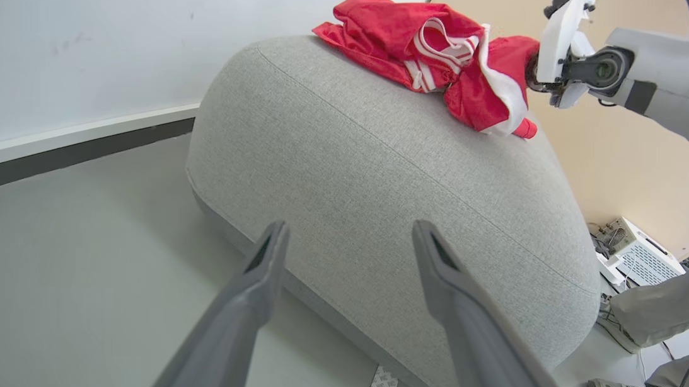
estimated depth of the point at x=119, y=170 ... 55 cm
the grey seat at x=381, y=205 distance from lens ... 33 cm
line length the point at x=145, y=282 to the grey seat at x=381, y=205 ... 36 cm
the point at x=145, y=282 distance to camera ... 43 cm
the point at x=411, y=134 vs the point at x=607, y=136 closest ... the point at x=411, y=134
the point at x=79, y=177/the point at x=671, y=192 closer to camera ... the point at x=79, y=177
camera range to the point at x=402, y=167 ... 33 cm
